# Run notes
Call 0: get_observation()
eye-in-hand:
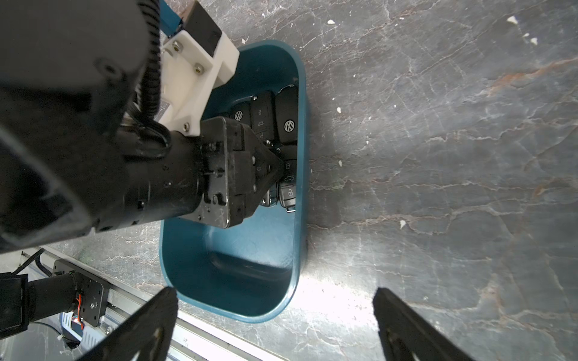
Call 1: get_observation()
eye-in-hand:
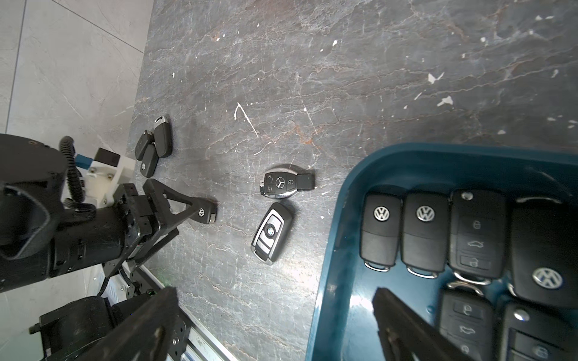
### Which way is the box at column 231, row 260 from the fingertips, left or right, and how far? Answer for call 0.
Something like 6.2cm left.

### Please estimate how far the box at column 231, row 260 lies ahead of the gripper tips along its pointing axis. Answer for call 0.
Approximately 12.6cm.

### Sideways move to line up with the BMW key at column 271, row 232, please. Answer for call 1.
1.0cm left, roughly.

